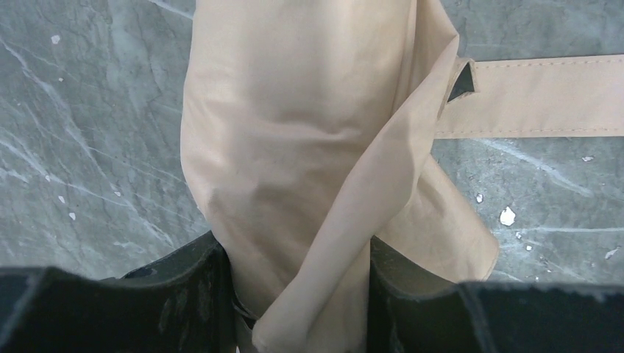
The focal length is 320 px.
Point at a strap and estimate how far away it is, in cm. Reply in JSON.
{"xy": [537, 95], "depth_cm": 12.5}
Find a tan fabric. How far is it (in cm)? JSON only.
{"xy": [295, 168], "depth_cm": 9.1}
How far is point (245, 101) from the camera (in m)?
0.09
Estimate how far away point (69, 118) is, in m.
0.16
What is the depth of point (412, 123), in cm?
8.7
